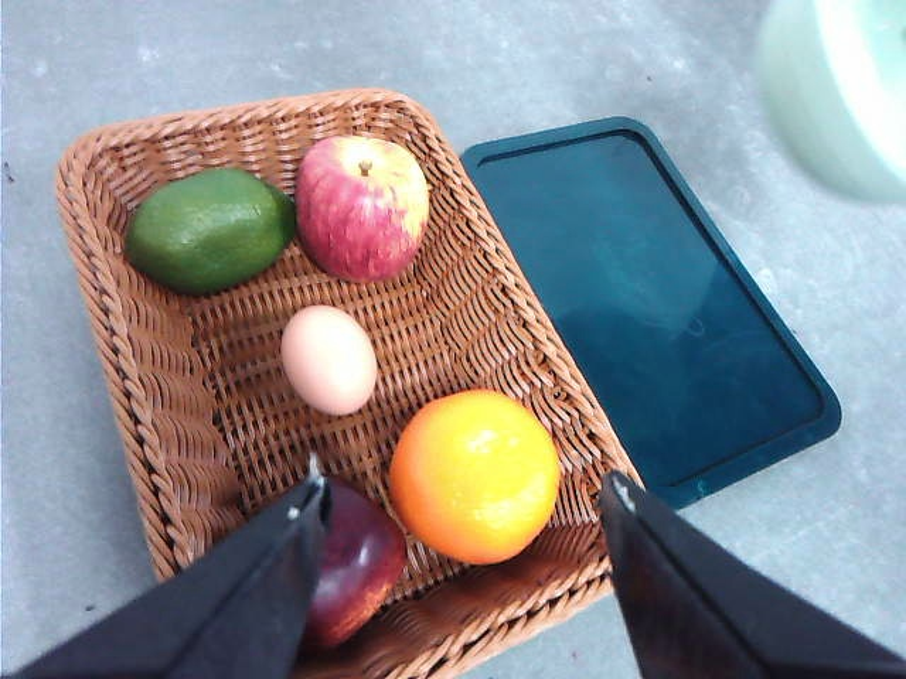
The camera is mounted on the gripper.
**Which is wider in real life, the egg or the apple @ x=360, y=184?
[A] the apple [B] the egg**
A

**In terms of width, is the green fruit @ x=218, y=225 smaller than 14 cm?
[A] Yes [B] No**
A

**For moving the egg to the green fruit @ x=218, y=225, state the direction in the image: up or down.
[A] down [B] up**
B

